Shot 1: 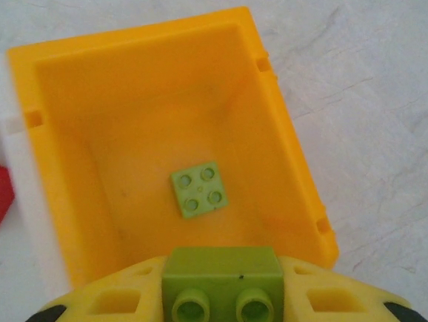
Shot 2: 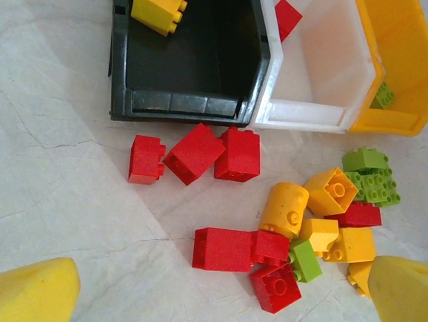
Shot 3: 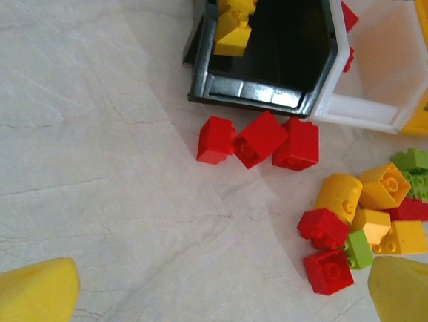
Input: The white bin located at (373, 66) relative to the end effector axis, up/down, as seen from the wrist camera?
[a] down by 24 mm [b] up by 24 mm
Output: [b]
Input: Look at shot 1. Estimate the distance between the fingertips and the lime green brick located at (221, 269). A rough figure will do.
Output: 16 mm
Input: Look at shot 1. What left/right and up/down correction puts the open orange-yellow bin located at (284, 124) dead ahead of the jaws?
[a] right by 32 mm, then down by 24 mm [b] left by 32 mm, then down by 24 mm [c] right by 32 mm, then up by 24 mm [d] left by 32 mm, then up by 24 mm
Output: [c]
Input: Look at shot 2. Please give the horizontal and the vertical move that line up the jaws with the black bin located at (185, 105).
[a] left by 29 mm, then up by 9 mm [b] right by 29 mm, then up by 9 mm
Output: [a]
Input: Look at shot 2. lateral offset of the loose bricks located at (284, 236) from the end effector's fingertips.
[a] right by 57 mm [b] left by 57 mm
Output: [a]
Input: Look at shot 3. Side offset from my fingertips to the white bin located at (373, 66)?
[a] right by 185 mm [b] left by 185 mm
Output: [a]
